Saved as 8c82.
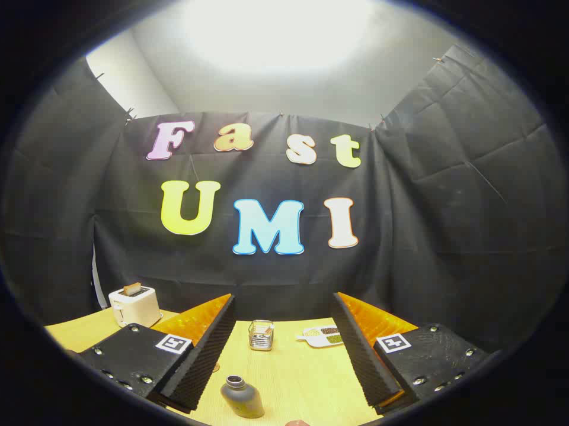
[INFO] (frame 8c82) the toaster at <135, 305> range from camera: 45 centimeters
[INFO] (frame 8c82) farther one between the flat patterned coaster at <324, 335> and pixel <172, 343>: the flat patterned coaster at <324, 335>
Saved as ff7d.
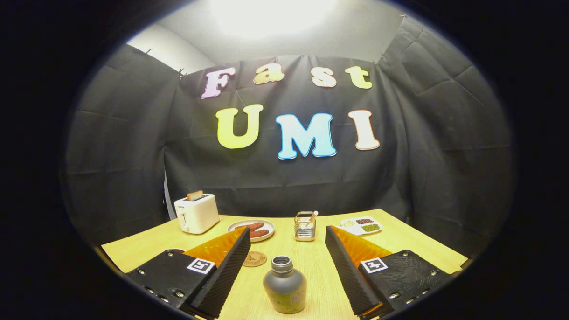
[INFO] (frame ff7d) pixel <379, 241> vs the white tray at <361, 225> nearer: pixel <379, 241>
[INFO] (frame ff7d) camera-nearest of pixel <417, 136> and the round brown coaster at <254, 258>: the round brown coaster at <254, 258>
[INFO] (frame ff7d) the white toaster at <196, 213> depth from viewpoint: 54 centimeters
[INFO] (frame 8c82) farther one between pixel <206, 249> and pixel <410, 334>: pixel <206, 249>
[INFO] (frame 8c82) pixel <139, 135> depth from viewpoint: 102 centimeters
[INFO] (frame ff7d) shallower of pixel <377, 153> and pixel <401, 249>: pixel <401, 249>
